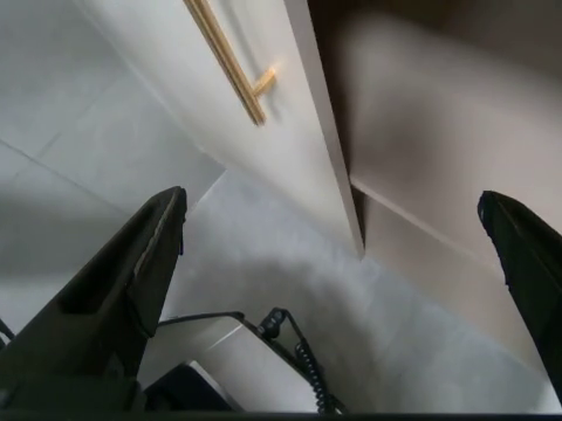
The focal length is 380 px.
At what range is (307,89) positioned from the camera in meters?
0.253

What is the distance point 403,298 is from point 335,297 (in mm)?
139

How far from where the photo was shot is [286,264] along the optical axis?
0.850 m

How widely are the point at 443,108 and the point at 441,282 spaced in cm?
31.3

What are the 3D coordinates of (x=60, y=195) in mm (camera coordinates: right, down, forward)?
(-367, -25, 661)

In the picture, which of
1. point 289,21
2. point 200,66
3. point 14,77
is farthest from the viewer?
point 14,77

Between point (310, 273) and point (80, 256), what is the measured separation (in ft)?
1.515

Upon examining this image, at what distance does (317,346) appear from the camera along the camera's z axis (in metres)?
0.774

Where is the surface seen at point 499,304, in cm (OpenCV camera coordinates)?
(34.4, 14.9, 57.3)

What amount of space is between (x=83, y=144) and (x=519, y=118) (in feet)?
2.074

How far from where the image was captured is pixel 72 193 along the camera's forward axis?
0.674 metres

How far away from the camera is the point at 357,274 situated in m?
0.795

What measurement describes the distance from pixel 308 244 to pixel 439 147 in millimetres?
464

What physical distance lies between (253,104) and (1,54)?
413 mm

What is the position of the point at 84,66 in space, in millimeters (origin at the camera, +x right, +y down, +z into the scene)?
(-285, -211, 573)

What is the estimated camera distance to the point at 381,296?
764mm

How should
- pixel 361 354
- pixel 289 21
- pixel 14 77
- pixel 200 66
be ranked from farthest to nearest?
pixel 361 354, pixel 14 77, pixel 200 66, pixel 289 21

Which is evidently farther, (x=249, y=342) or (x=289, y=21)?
(x=249, y=342)

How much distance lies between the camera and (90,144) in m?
0.649

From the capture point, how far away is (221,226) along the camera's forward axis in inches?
36.50

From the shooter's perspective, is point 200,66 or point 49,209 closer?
point 200,66

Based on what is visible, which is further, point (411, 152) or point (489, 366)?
point (489, 366)

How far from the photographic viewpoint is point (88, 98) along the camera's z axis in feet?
1.981
